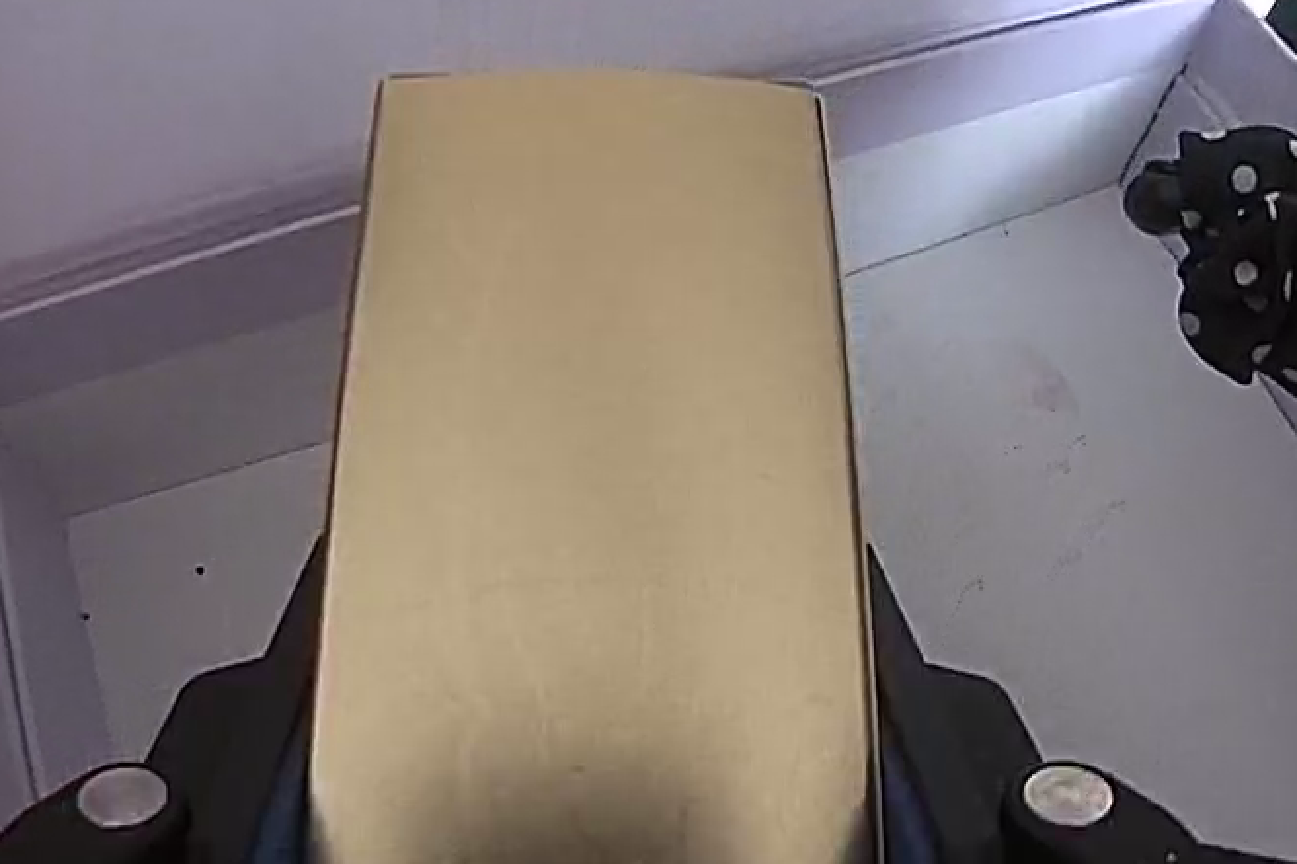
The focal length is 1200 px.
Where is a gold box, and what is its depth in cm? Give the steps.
Location: (589, 597)
Edges: (318, 633), (870, 633)
Size in the image = 870 - 318 = 552 px
Real size ≈ 4.4 cm
Distance = focal length × real size / size in the image = 1200 × 4.4 / 552 = 9.6 cm
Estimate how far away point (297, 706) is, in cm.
8.9
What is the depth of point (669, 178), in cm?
11.1
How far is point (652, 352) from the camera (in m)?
0.102
